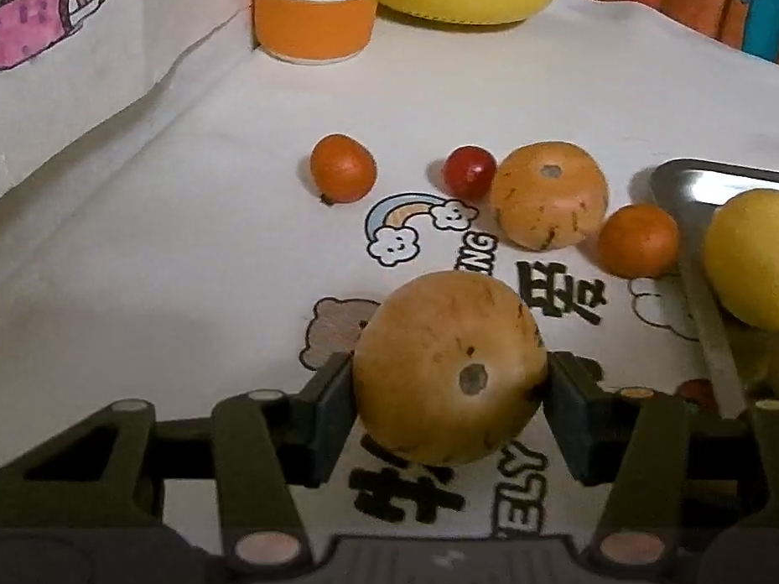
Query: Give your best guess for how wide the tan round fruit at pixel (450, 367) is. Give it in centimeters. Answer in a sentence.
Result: A gripper closing on the tan round fruit at pixel (450, 367) needs an opening of about 5 centimeters.
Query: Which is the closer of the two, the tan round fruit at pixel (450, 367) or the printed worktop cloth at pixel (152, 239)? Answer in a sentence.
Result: For the tan round fruit at pixel (450, 367) versus the printed worktop cloth at pixel (152, 239), closer to the camera is the tan round fruit.
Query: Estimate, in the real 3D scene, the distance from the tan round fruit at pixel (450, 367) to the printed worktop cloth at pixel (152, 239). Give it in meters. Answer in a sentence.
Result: The straight-line distance between the tan round fruit at pixel (450, 367) and the printed worktop cloth at pixel (152, 239) is 0.15 meters.
